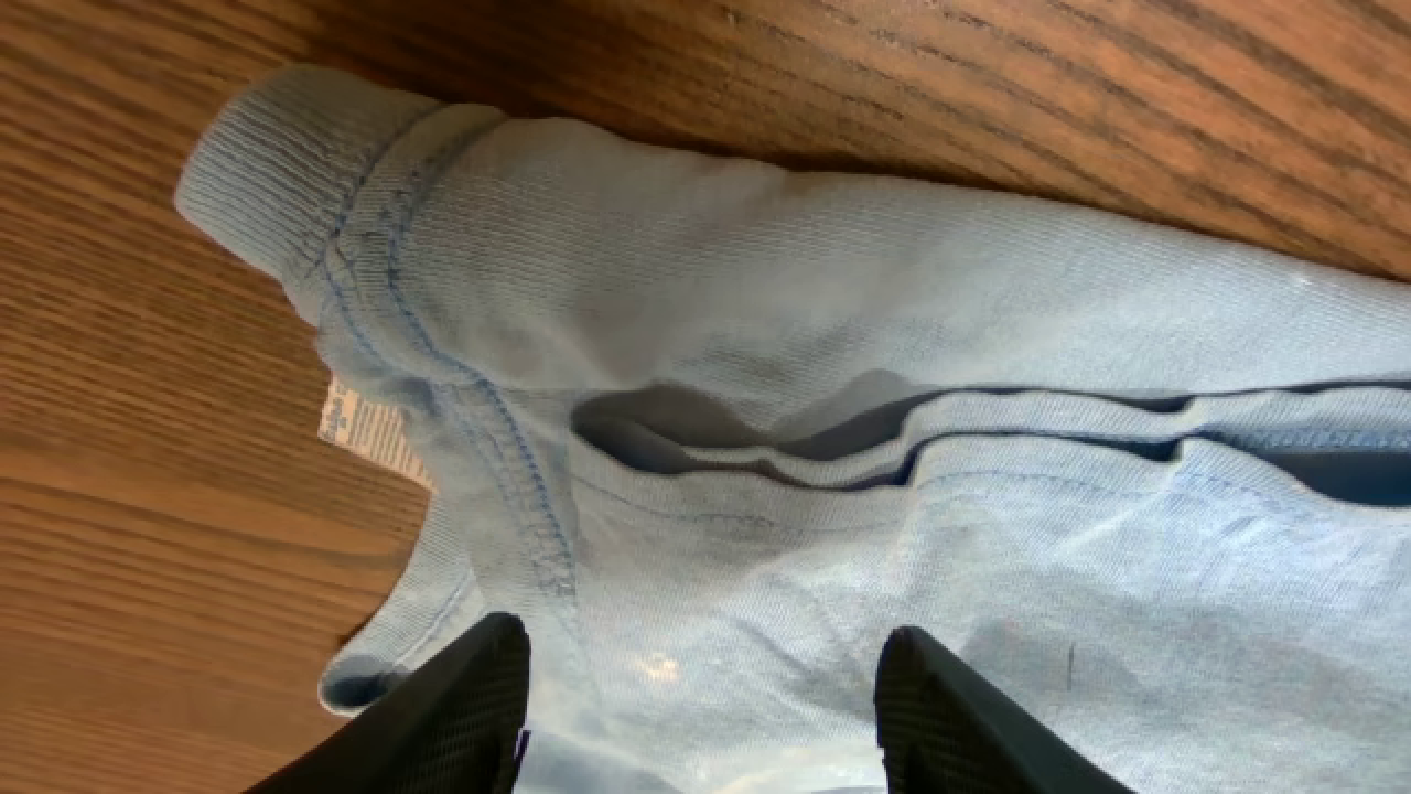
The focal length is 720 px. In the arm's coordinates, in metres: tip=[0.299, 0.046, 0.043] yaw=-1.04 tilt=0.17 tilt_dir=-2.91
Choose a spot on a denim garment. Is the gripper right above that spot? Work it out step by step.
Denim garment: at (821, 409)
Where the gripper would land: (716, 437)
Gap right in the image ~ 0.018 m
Gap up in the image ~ 0.008 m
Image right, in the arm's axes = (cos(yaw), sin(yaw)) = (cos(-1.04), sin(-1.04)) = (0.506, -0.862)
Image up, in the arm's axes = (-sin(yaw), cos(yaw)) = (0.862, 0.506)
Move = gap right * image right + gap up * image up = 0.018 * (0.506, -0.862) + 0.008 * (0.862, 0.506) = (0.016, -0.011) m
New position = tip + move = (0.299, 0.046) + (0.016, -0.011) = (0.315, 0.035) m
Length of the move = sqrt(0.016**2 + (-0.011)**2) = 0.019 m
Lined up (within 0.02 m)? 0.019 < 0.02, so yes
